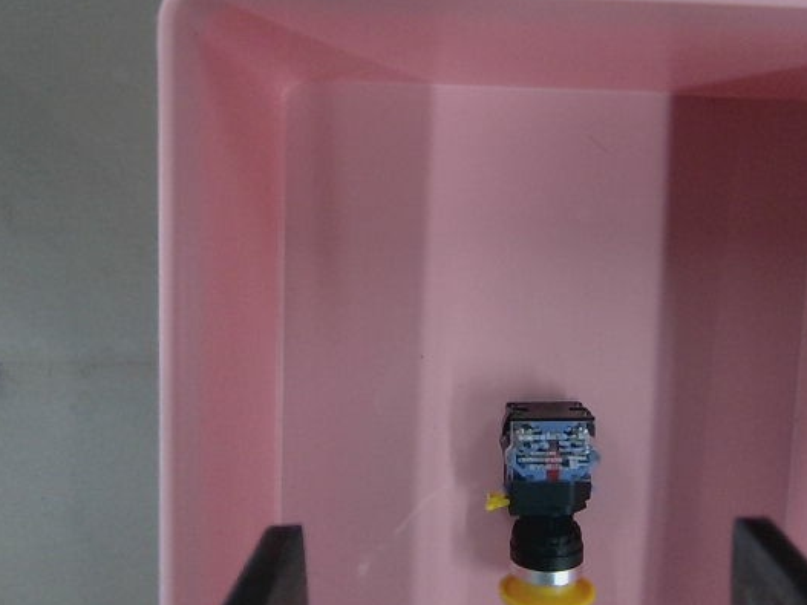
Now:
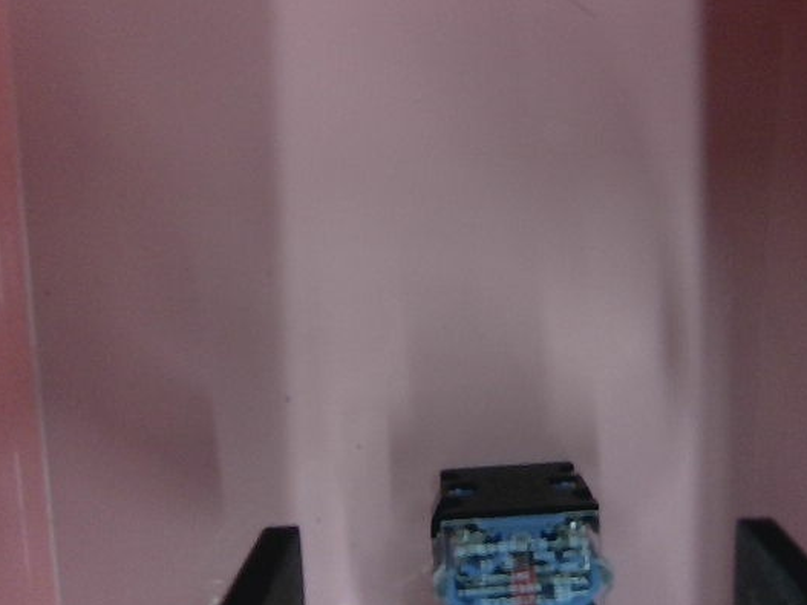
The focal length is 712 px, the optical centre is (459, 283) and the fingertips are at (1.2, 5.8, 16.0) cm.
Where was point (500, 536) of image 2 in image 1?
[541, 431]
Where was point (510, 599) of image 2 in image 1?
[545, 465]
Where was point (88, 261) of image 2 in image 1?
[317, 274]
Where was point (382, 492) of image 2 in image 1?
[471, 413]
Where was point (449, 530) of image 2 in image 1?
[515, 426]
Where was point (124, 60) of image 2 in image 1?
[350, 167]
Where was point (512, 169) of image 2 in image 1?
[554, 234]
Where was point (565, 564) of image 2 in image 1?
[576, 448]
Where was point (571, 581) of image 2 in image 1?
[578, 458]
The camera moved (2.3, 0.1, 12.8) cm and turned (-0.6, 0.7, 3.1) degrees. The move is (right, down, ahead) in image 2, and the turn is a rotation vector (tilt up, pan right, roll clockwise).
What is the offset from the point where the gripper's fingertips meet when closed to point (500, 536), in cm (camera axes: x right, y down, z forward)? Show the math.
Match in image 1: (541, 431)
Lens distortion: small
Corrected for the turn = (541, 431) rotated by (0.6, -0.7, -3.1) degrees = (540, 419)
Shift in y = 419 - 536 = -117 px
Pixels from centre = 419 - 283 = 136 px
Depth = (focal length * move down - pixels from centre * move ahead) / shift = (712 * 0.1 - 136 * 12.8) / (-117) = (71.2 - 1740.8) / (-117) = -1669.6 / (-117) = 14.3 cm
Right of the camera = (x - centre x) * depth / focal length = (500 - 459) * 14.3 / 712 = 0.8 cm
Down from the camera = (y - centre y) * depth / focal length = (536 - 283) * 14.3 / 712 = 5.1 cm
From the fingertips = (right, down, depth) - fingertips = (0.8, 5.1, 14.3) - (1.2, 5.8, 16.0) = (-0.4, -0.7, -1.7) cm
Between the fingers? yes
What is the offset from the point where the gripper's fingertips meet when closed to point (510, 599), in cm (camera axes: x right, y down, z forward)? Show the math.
Match in image 1: (545, 465)
Lens distortion: small
Corrected for the turn = (545, 465) rotated by (0.6, -0.7, -3.1) degrees = (545, 452)
Shift in y = 452 - 599 = -147 px
Pixels from centre = 452 - 283 = 169 px
Depth = (focal length * move down - pixels from centre * move ahead) / shift = (712 * 0.1 - 169 * 12.8) / (-147) = (71.2 - 2163.2) / (-147) = -2092 / (-147) = 14.2 cm
Right of the camera = (x - centre x) * depth / focal length = (510 - 459) * 14.2 / 712 = 1.0 cm
Down from the camera = (y - centre y) * depth / focal length = (599 - 283) * 14.2 / 712 = 6.3 cm
From the fingertips = (right, down, depth) - fingertips = (1.0, 6.3, 14.2) - (1.2, 5.8, 16.0) = (-0.2, 0.5, -1.8) cm
Between the fingers? yes
